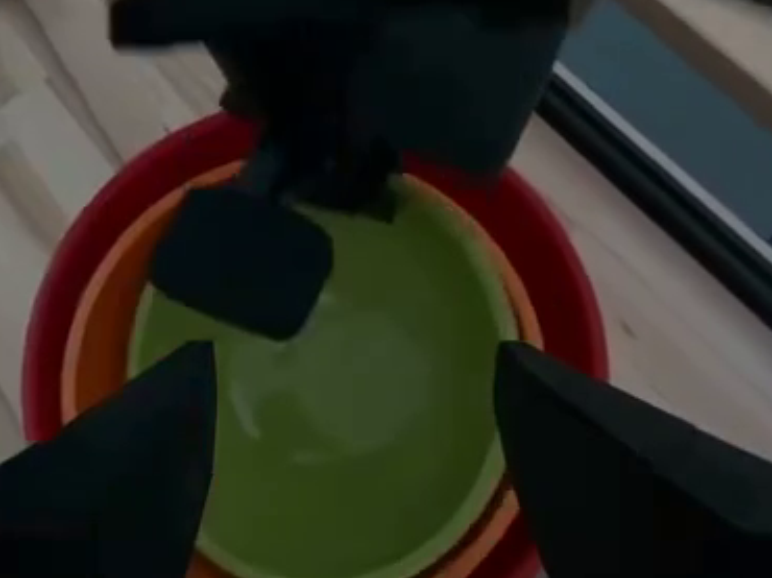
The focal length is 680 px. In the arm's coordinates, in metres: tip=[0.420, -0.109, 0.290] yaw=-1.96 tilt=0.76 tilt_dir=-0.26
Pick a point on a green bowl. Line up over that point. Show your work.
Green bowl: pixel (357, 470)
Spot straight below the gripper: (368, 483)
Error right in the image ≈ -0.005 m
Error up in the image ≈ 0.003 m
Image right, in the arm's axes = (cos(yaw), sin(yaw)) = (cos(-1.96), sin(-1.96)) = (-0.379, -0.925)
Image up, in the arm's axes = (-sin(yaw), cos(yaw)) = (0.925, -0.379)
Move = error right × image right + error up × image up = -0.005 × (-0.379, -0.925) + 0.003 × (0.925, -0.379) = (0.005, 0.003) m
Target = tip + move = (0.420, -0.109) + (0.005, 0.003) = (0.425, -0.106) m
Distance to move = √(0.005² + 0.003²) = 0.006 m
Already lined up (within 0.02 m)? 0.006 < 0.02, so yes
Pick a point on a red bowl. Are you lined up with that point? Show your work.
Red bowl: pixel (510, 209)
Spot straight below the gripper: (368, 483)
Error right in the image ≈ 0.076 m
Error up in the image ≈ 0.124 m
Image right, in the arm's axes = (cos(yaw), sin(yaw)) = (cos(-1.96), sin(-1.96)) = (-0.379, -0.925)
Image up, in the arm's axes = (-sin(yaw), cos(yaw)) = (0.925, -0.379)
Move = error right × image right + error up × image up = 0.076 × (-0.379, -0.925) + 0.124 × (0.925, -0.379) = (0.086, -0.117) m
Target = tip + move = (0.420, -0.109) + (0.086, -0.117) = (0.506, -0.226) m
Distance to move = √(0.086² + (-0.117)²) = 0.145 m
Lined up (within 0.02 m)? 0.145 ≥ 0.02, so no
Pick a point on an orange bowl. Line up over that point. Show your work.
Orange bowl: pixel (107, 334)
Spot straight below the gripper: (368, 483)
Error right in the image ≈ -0.122 m
Error up in the image ≈ 0.063 m
Image right, in the arm's axes = (cos(yaw), sin(yaw)) = (cos(-1.96), sin(-1.96)) = (-0.379, -0.925)
Image up, in the arm's axes = (-sin(yaw), cos(yaw)) = (0.925, -0.379)
Move = error right × image right + error up × image up = -0.122 × (-0.379, -0.925) + 0.063 × (0.925, -0.379) = (0.105, 0.089) m
Target = tip + move = (0.420, -0.109) + (0.105, 0.089) = (0.525, -0.020) m
Distance to move = √(0.105² + 0.089²) = 0.138 m
Already lined up (within 0.02 m)? 0.138 ≥ 0.02, so no
